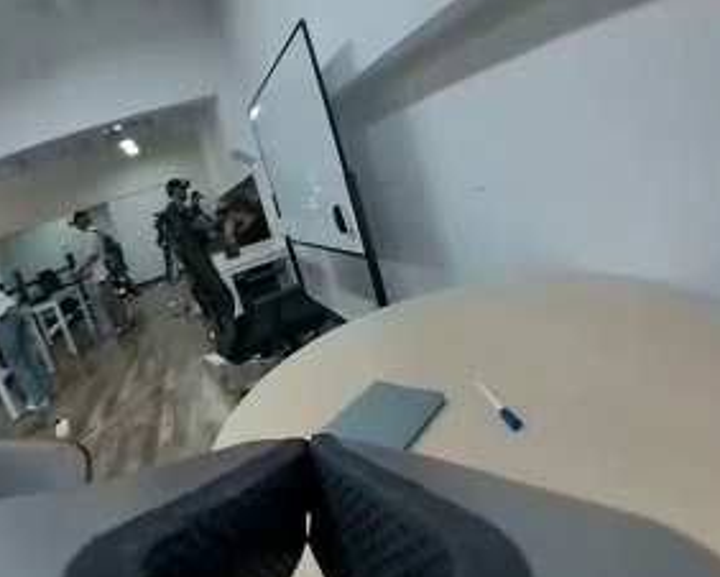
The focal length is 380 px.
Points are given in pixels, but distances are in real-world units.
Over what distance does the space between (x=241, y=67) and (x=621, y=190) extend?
117.71 inches

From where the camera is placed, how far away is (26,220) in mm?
4155

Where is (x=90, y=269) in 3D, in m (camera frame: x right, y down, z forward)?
(-3.575, -0.193, 4.421)

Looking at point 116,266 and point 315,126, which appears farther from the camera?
point 116,266

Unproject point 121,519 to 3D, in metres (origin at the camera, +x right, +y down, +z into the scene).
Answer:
(-0.042, 0.043, 0.058)

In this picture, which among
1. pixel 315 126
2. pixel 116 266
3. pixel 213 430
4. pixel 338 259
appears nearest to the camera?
pixel 315 126

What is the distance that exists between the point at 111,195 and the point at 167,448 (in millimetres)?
4139

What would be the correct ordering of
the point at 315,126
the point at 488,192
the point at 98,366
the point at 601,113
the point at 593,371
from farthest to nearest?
the point at 98,366
the point at 315,126
the point at 488,192
the point at 601,113
the point at 593,371

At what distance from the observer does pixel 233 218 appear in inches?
146.78

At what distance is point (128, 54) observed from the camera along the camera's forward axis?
2723 millimetres

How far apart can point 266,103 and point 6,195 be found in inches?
189.75

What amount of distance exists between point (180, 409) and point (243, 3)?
2938 millimetres

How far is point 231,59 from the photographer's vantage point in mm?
3054

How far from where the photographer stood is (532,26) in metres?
0.840

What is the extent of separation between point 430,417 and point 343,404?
0.574ft

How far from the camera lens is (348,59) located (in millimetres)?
1392

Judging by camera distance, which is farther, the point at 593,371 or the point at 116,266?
the point at 116,266

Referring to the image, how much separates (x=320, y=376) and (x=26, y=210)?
5711 mm

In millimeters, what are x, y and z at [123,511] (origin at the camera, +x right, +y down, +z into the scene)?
(-43, 43, 60)

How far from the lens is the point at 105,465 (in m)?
1.979

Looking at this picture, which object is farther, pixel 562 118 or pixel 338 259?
pixel 338 259

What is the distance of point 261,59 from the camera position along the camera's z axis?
90.54 inches

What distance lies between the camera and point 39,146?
2.555 metres
